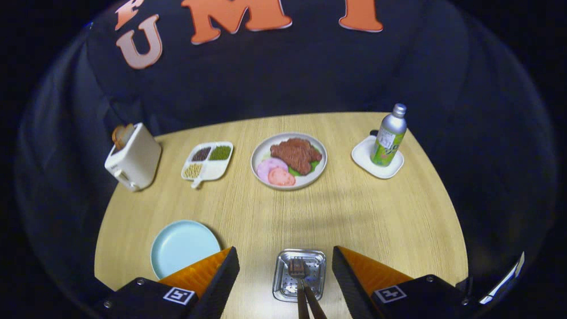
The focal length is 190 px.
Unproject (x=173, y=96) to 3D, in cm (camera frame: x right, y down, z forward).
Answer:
(-48.4, -33.2, 68.6)

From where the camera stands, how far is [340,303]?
0.229m

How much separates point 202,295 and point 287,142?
488 millimetres

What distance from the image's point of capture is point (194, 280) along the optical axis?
0.075m

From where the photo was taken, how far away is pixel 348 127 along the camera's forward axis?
599 mm

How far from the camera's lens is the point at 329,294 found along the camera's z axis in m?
0.248

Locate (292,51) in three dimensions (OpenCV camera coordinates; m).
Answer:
(0.029, -0.433, 0.549)

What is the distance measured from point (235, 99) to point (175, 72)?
30.2cm

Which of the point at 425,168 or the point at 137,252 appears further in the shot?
the point at 425,168

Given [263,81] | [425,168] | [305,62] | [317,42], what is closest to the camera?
[425,168]

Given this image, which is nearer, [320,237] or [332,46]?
[320,237]

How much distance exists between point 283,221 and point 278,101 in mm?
538

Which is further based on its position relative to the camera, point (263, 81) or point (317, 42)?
point (263, 81)

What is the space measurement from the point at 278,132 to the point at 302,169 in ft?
0.693

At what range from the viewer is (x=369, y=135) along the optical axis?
558mm

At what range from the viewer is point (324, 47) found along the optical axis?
1.730 ft

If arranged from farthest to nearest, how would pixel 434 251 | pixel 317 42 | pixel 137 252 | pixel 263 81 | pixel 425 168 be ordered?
pixel 263 81 > pixel 317 42 > pixel 425 168 > pixel 137 252 > pixel 434 251

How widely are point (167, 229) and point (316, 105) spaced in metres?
0.704

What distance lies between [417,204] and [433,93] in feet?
1.980

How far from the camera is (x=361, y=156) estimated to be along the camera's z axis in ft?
1.602

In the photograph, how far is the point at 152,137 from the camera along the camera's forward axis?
57.0cm

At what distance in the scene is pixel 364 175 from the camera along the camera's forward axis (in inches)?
17.59

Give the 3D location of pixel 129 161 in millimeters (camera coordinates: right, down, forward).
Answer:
(-454, -9, 414)
